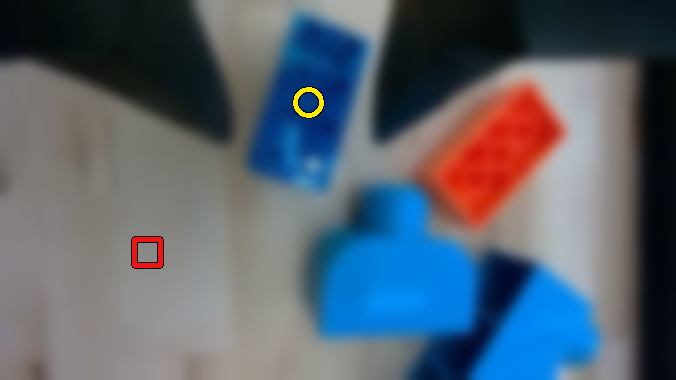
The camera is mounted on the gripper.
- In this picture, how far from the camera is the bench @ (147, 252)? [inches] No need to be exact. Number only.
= 5
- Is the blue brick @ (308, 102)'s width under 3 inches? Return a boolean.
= true
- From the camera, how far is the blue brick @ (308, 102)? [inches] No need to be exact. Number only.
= 5
